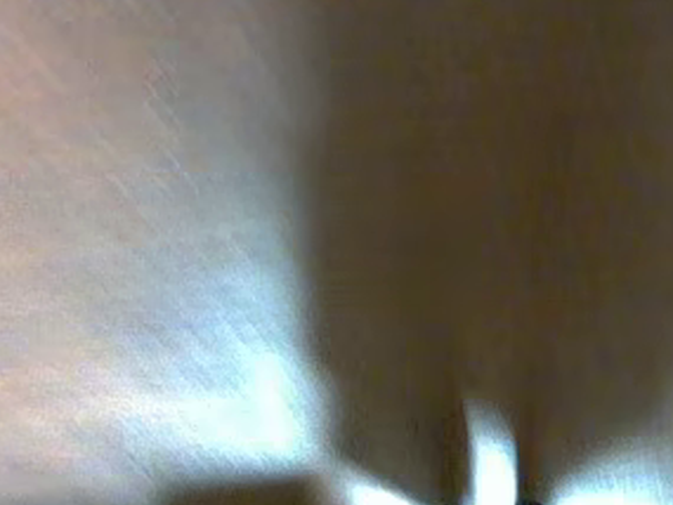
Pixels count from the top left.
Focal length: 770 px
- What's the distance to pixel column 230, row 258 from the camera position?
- It's roughly 99 millimetres from the lens.
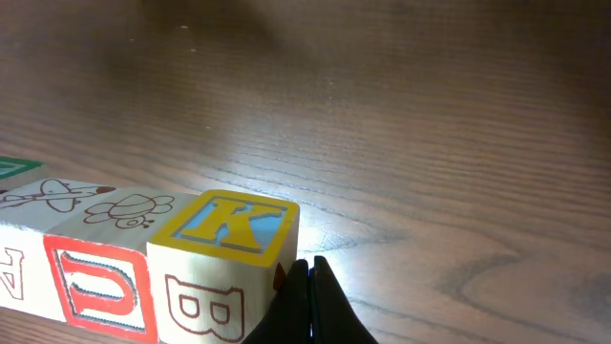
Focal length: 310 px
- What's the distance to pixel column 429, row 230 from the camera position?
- It's roughly 230 millimetres from the lens.
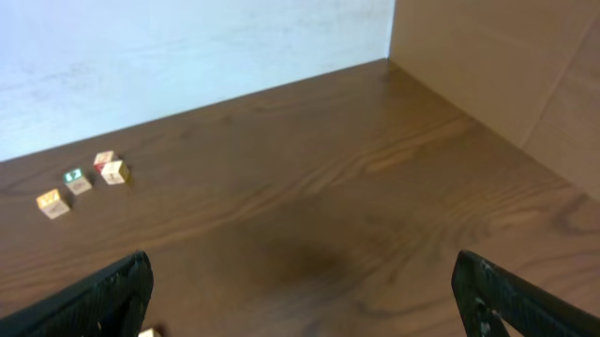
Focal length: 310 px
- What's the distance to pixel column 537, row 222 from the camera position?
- It's roughly 432 millimetres from the lens.
